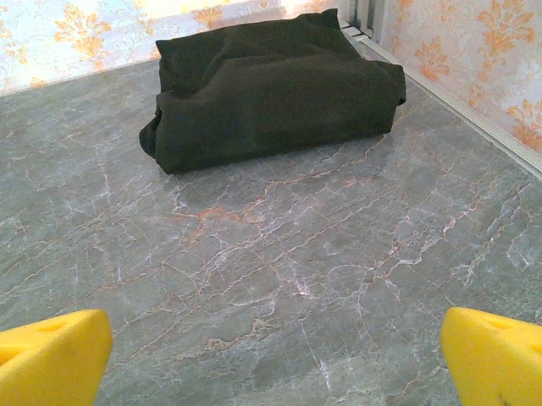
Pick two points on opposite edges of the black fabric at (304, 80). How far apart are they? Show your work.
Actual size ≈ 17.2 cm
Endpoints: (157, 109), (390, 64)
Size in the image = sqrt((390 - 157)^2 + (109 - 64)^2) = 237 px
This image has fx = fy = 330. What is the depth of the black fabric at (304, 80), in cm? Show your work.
Distance = focal length * actual size / size in the image = 330 * 17.2 / 237 = 23.9 cm
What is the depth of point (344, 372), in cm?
14.5
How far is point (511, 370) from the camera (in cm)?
6.8
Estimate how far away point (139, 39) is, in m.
0.389
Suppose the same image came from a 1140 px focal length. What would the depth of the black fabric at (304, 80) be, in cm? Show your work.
Distance = focal length * actual size / size in the image = 1140 * 17.2 / 237 = 82.7 cm
